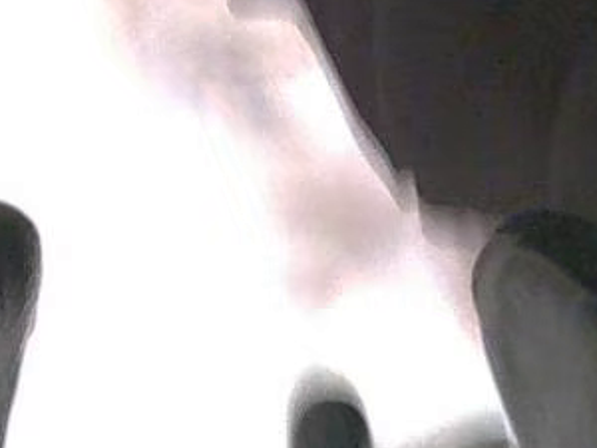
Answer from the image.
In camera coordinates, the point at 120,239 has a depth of 676 millimeters.
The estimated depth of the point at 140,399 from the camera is 658 millimeters.
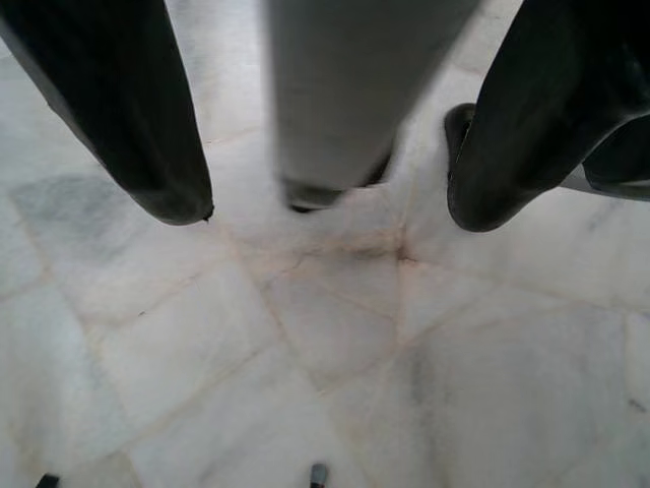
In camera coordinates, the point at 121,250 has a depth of 590 millimeters.
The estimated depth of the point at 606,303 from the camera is 625 millimeters.
